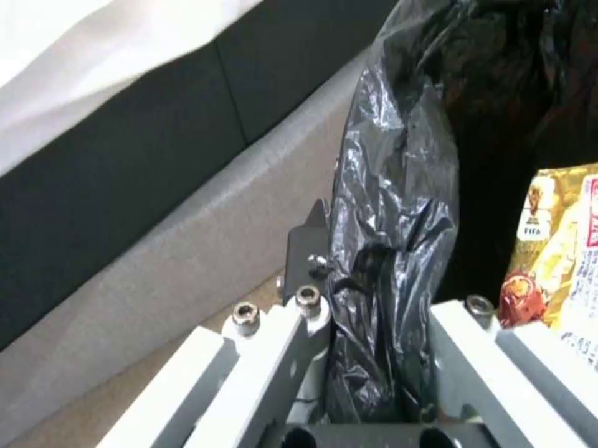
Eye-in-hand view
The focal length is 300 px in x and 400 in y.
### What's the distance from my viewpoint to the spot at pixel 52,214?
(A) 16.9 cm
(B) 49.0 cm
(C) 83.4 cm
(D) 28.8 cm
D

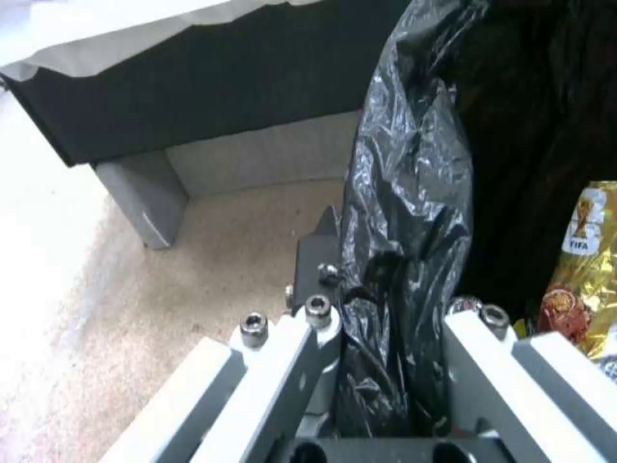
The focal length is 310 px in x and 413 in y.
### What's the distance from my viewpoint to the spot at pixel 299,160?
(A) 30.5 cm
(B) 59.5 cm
B

